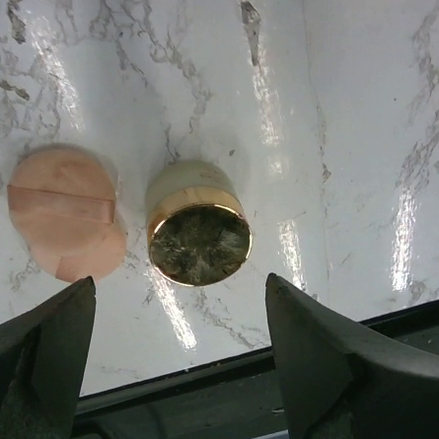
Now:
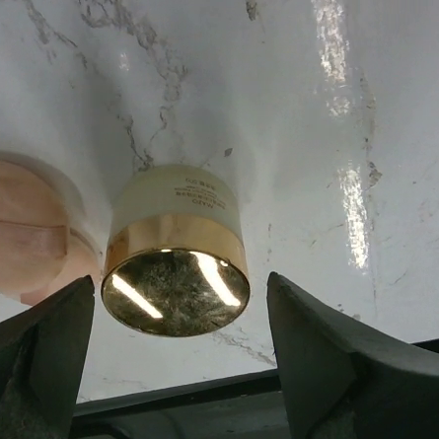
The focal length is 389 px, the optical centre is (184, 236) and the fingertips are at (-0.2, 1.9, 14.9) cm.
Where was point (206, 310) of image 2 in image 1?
[221, 258]
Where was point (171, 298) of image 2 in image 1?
[198, 247]
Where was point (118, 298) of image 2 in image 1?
[160, 247]
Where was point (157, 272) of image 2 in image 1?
[192, 223]
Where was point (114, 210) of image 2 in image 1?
[147, 194]
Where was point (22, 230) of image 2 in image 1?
[84, 201]
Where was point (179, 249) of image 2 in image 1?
[209, 204]
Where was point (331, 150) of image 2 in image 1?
[299, 154]
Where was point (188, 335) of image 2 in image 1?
[204, 284]
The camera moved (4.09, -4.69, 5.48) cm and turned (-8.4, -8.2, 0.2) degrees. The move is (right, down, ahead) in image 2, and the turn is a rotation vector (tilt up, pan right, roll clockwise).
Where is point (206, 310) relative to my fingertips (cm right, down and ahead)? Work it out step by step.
Match in image 1: (221, 258)
Lens distortion: small
Without the rotation = (221, 258) rotated by (8.4, 8.2, -0.2) degrees = (279, 200)
Disparity in y = 200 - 310 = -110 px
Pixels from centre = 200 - 236 = -36 px
Depth = (focal length * move down - pixels from centre * move ahead) / disparity = (389 * (-4.69) - (-36) * 5.48) / (-110) = (-1824.41 - (-197.28)) / (-110) = -1627.13 / (-110) = 14.8 cm
Right of the camera = (x - centre x) * depth / focal length = (206 - 184) * 14.8 / 389 = 0.8 cm
Down from the camera = (y - centre y) * depth / focal length = (310 - 236) * 14.8 / 389 = 2.8 cm
Offset = (right, down, depth) - fingertips = (0.8, 2.8, 14.8) - (-0.2, 1.9, 14.9) = (1.0, 0.9, -0.1) cm
Between the fingers? yes
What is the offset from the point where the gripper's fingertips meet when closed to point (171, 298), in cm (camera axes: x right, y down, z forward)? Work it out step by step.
Match in image 1: (198, 247)
Lens distortion: small
Without the rotation = (198, 247) rotated by (8.4, 8.2, -0.2) degrees = (255, 189)
Disparity in y = 189 - 298 = -109 px
Pixels from centre = 189 - 236 = -47 px
Depth = (focal length * move down - pixels from centre * move ahead) / disparity = (389 * (-4.69) - (-47) * 5.48) / (-109) = (-1824.41 - (-257.56)) / (-109) = -1566.85 / (-109) = 14.4 cm
Right of the camera = (x - centre x) * depth / focal length = (171 - 184) * 14.4 / 389 = -0.5 cm
Down from the camera = (y - centre y) * depth / focal length = (298 - 236) * 14.4 / 389 = 2.3 cm
Offset = (right, down, depth) - fingertips = (-0.5, 2.3, 14.4) - (-0.2, 1.9, 14.9) = (-0.3, 0.4, -0.5) cm
Between the fingers? yes
